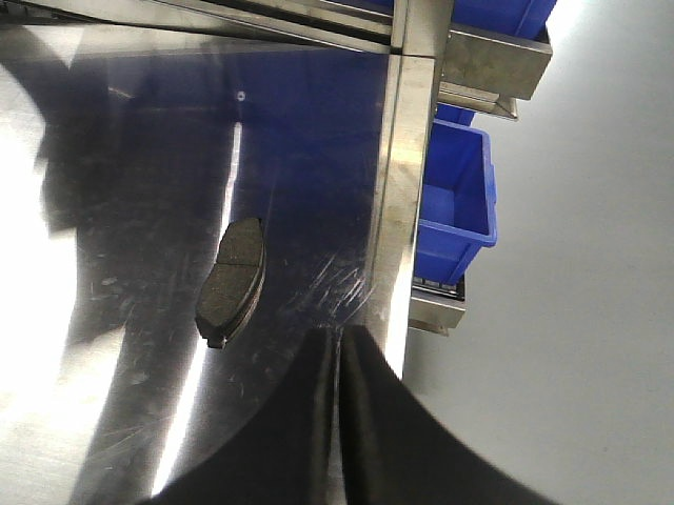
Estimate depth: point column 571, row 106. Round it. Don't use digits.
one hundred ninety-five centimetres

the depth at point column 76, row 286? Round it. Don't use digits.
thirty-seven centimetres

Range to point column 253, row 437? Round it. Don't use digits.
eight centimetres

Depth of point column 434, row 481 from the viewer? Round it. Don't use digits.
seven centimetres

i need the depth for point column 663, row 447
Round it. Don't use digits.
one hundred ten centimetres

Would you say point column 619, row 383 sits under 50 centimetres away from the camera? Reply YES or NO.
NO

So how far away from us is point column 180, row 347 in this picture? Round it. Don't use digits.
thirty-four centimetres

